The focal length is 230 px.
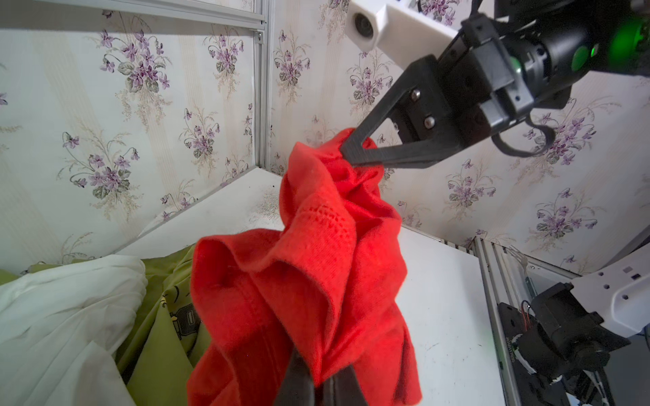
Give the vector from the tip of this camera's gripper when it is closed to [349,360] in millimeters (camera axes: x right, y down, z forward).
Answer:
(9, -7, -27)

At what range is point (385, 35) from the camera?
185mm

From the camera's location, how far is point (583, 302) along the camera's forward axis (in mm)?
318

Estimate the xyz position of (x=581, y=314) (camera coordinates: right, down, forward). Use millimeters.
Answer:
(362, 149, 317)

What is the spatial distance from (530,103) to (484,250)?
628mm

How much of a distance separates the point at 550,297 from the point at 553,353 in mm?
79

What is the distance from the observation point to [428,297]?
47.5 cm

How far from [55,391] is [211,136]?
0.536m

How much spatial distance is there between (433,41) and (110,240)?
61.1 cm

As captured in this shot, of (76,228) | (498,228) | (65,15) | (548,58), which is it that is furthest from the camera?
(498,228)

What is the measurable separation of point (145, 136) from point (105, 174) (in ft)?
0.325

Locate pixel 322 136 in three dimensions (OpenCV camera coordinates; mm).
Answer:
(6, -190, 725)

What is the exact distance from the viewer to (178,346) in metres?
0.255

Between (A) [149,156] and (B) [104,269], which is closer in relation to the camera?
(B) [104,269]

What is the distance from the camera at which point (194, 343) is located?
286mm

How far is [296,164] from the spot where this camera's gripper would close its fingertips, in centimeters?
7.7

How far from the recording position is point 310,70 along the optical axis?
65.2 cm

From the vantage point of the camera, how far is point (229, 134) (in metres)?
0.679

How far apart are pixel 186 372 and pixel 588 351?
1.661 ft

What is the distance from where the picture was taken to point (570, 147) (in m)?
0.504

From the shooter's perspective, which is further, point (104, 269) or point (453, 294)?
point (453, 294)

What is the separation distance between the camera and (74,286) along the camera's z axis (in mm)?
265

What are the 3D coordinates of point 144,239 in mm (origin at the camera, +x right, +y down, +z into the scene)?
(-368, 76, 474)

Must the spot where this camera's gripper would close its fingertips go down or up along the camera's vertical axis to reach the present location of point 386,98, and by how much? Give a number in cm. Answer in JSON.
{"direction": "up", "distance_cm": 11.9}

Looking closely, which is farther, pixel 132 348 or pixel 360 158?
pixel 132 348

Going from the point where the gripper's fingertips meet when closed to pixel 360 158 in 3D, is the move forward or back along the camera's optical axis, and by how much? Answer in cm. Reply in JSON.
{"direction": "forward", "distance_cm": 7.0}

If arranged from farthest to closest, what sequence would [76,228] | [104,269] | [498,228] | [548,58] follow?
1. [498,228]
2. [76,228]
3. [104,269]
4. [548,58]
